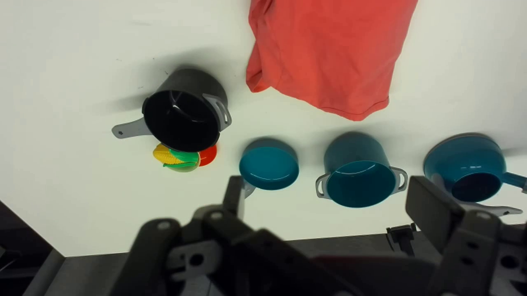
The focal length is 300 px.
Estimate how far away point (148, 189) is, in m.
0.681
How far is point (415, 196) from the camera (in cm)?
15.1
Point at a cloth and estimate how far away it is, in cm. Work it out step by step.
Location: (333, 53)
Edge pixels: (249, 60), (396, 60)
Span in pixels = 396 − 249 = 147 px
Real span ≈ 21.0 cm
Depth = focal length × real span ÷ span in pixels = 300 × 21.0 ÷ 147 = 42.9 cm
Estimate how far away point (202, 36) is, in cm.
44.9
